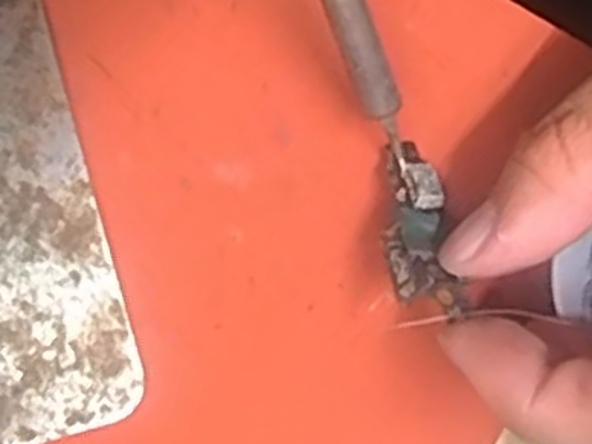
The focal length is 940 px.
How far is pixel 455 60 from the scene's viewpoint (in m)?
0.22

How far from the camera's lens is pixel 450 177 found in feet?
0.71

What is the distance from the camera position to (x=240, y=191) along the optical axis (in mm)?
215

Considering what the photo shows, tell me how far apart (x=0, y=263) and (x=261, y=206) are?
0.06 meters

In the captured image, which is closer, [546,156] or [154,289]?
[546,156]

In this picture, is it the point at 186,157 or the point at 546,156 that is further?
the point at 186,157

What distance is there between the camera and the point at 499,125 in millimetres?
220

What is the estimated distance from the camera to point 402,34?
0.717 feet

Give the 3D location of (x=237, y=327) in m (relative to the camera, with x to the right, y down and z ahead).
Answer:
(-0.013, 0.023, 0.213)

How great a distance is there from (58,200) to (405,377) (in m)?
0.09

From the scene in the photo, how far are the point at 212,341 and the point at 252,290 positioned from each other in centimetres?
1.4

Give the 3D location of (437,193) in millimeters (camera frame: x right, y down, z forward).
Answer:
(31, -7, 213)

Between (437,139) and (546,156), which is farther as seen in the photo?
(437,139)

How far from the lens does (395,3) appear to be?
0.22 m

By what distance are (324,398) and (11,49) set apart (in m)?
0.10

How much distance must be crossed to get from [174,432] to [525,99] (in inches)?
4.26

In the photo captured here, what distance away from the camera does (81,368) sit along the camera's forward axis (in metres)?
0.21

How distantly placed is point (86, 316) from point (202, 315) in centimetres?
2.6

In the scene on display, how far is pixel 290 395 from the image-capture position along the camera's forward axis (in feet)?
0.70

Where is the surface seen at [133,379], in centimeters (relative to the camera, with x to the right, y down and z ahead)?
(-3.6, 3.4, 20.9)

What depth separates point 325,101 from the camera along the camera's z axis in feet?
0.71
